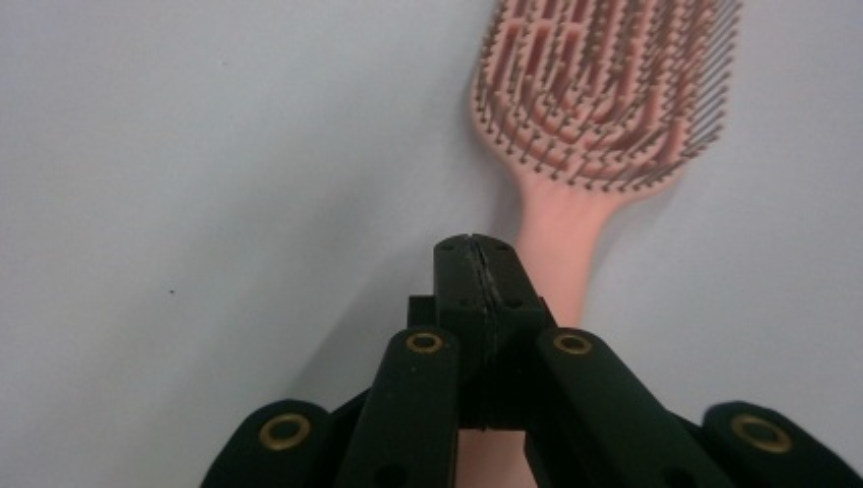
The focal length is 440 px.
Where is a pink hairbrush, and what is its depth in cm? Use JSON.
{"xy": [597, 100], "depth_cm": 12.1}
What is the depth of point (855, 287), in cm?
13.8
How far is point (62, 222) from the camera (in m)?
0.148
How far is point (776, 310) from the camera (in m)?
0.137
